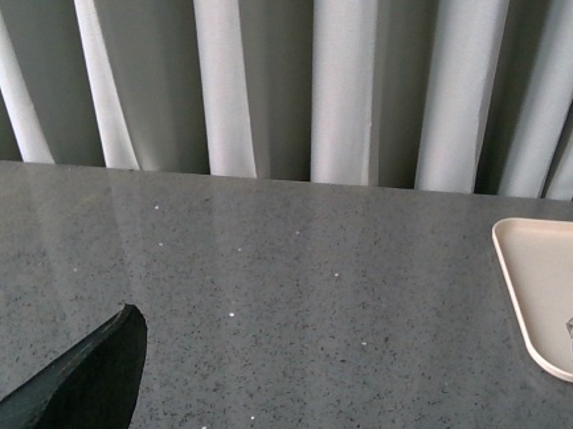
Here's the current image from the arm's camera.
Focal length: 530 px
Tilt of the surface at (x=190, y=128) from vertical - 4 degrees
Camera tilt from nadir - 58 degrees
